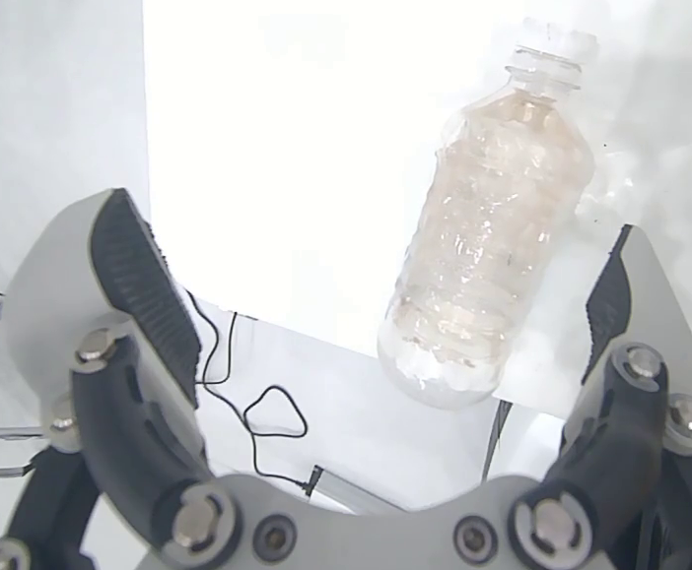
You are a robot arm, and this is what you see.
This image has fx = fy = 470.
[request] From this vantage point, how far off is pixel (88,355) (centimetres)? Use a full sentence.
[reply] From the lens, pixel (88,355) is about 8.8 cm away.
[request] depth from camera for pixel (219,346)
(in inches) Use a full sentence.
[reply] From the lens, pixel (219,346) is about 49.5 in away.
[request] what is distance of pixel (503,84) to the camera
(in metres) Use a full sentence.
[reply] Pixel (503,84) sits 0.212 m from the camera.
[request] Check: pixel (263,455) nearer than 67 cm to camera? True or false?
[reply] false
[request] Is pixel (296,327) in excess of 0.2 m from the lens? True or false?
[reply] true
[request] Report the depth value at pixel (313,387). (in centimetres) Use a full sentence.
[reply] Pixel (313,387) appears at a camera distance of 119.7 cm.
